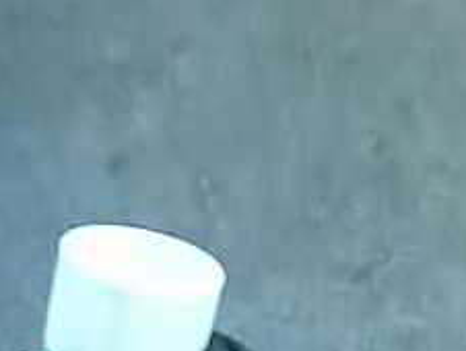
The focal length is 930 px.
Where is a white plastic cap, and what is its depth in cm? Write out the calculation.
Position in the image: (137, 294)
Edges: (53, 292), (213, 319)
Apparent span = sqrt((213 - 53)^2 + (319 - 292)^2) = 162 px
Real span ≈ 2.1 cm
Depth = focal length * real span / apparent span = 930 * 2.1 / 162 = 12.1 cm
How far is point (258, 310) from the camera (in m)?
0.28
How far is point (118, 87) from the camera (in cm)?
30.8
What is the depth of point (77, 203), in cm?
29.9
